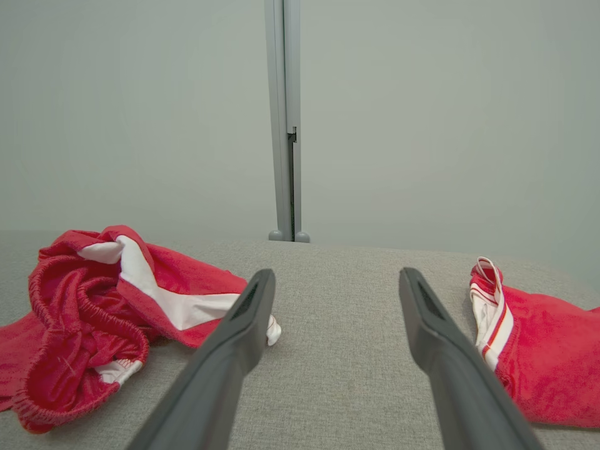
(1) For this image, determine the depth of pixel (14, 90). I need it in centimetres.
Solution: 83.2 cm.
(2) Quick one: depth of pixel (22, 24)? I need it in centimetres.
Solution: 77.0 cm.
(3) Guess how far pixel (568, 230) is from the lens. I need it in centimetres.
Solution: 70.6 cm.
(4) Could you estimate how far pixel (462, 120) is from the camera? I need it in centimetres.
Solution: 68.4 cm.
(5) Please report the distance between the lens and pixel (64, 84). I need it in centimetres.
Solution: 80.7 cm.
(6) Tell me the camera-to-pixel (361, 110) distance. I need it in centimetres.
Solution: 71.8 cm.
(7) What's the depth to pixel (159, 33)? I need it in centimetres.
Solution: 73.1 cm.
